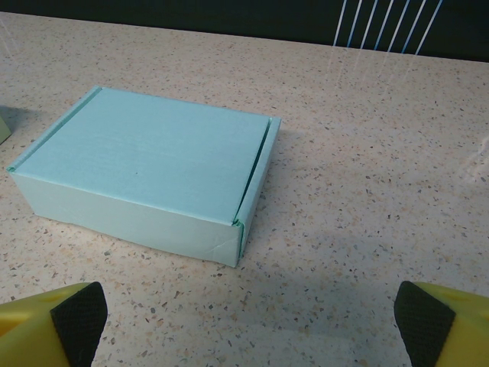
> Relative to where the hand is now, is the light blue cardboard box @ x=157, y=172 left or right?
Left, I think.
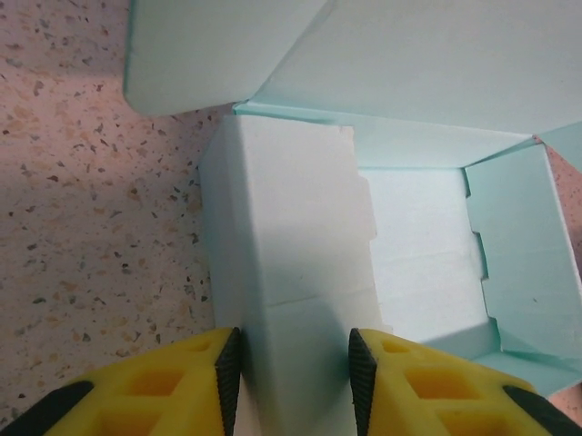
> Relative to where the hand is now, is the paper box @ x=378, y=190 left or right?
Right, I think.
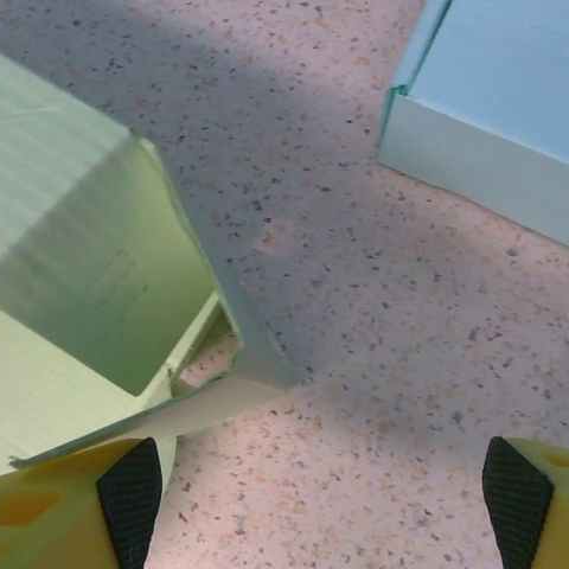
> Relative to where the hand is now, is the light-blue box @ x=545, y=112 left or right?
Right, I think.
